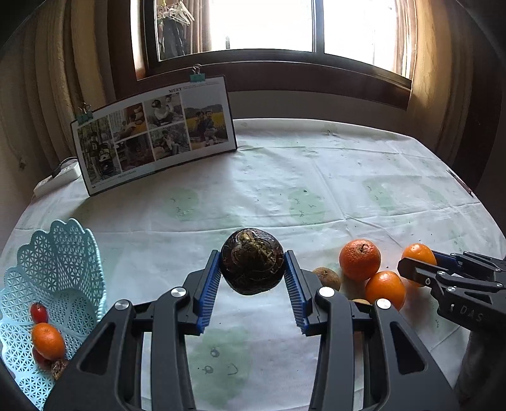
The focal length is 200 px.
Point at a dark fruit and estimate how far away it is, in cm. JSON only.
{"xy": [252, 261], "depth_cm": 10.3}
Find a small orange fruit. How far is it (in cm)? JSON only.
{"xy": [359, 257], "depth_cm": 14.0}
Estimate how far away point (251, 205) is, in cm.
23.2
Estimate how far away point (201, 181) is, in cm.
27.4
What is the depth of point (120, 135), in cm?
25.5
